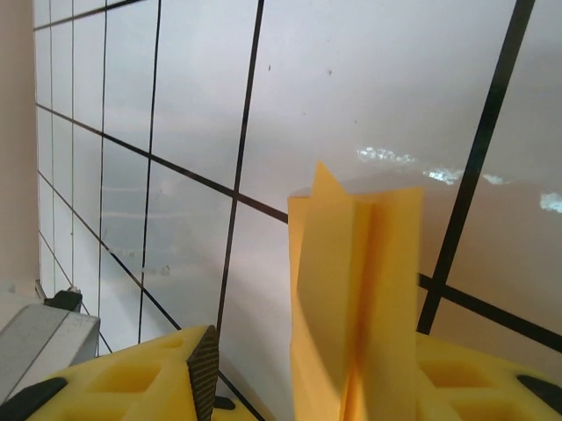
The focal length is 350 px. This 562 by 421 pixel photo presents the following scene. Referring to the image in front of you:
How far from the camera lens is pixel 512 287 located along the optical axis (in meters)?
0.086

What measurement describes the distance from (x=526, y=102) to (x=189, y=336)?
97 millimetres

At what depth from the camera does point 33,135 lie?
539mm

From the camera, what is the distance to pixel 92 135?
0.323 meters

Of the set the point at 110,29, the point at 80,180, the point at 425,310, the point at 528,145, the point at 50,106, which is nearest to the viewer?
the point at 528,145

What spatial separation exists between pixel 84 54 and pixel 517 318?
0.386m

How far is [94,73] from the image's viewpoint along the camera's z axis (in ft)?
1.012

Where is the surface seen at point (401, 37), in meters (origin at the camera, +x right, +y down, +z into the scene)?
(0.036, -0.053, 0.102)

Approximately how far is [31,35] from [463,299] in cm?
64.3

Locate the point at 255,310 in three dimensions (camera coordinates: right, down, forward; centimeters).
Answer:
(-1.2, 4.6, 16.4)

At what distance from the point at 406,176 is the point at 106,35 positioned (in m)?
0.285

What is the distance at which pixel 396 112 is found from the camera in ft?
0.346

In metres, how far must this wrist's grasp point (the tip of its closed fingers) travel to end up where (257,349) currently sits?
0.078

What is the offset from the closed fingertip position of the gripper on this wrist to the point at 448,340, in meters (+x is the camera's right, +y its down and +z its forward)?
(0.046, 0.002, 0.006)

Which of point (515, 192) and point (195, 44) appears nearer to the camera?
point (515, 192)

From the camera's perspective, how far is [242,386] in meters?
0.175

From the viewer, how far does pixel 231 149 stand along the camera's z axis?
0.167 m

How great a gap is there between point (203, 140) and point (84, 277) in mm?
284

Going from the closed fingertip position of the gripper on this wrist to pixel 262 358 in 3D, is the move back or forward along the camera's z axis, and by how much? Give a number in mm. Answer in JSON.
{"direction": "forward", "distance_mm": 69}

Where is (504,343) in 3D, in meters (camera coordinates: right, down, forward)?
(0.058, 0.033, 0.088)

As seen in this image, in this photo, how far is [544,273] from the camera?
81 millimetres

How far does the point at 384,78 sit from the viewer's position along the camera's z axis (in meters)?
0.107

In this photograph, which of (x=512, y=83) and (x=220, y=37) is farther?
(x=220, y=37)

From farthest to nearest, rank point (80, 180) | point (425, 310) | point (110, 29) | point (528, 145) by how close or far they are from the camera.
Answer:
point (80, 180)
point (110, 29)
point (425, 310)
point (528, 145)

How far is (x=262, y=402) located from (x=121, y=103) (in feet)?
0.766

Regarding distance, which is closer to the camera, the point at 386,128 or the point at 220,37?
the point at 386,128

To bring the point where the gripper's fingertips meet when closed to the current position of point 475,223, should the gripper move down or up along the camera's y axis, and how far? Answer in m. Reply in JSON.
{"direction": "up", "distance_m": 0.032}
